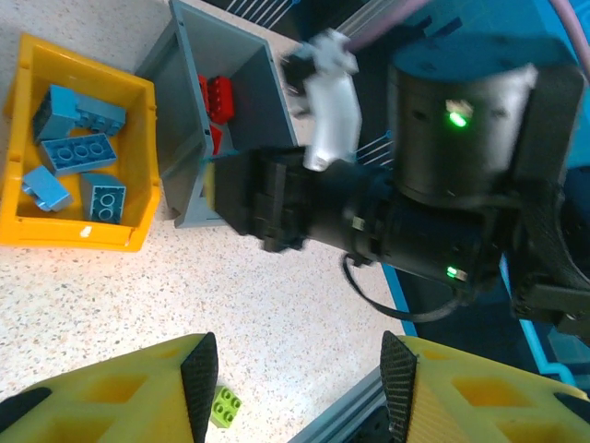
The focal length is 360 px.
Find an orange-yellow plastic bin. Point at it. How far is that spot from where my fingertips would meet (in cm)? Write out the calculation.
Where the fingertips would meet: pixel (299, 353), depth: about 9.3 cm
Orange-yellow plastic bin: pixel (46, 64), depth: about 33.1 cm
Ahead = object depth - fingertip depth = 33.1 - 9.3 = 23.8 cm
Right of the fingertips: about -23.3 cm
Down from the fingertips: about -18.0 cm
Distance = sqrt(ahead^2 + right^2 + down^2) = sqrt(23.8^2 + (-23.3)^2 + (-18.0)^2) = 37.9 cm
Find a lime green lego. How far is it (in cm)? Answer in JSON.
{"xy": [226, 403], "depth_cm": 39.3}
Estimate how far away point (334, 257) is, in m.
0.652
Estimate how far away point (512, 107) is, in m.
0.133
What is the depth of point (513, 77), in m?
0.125
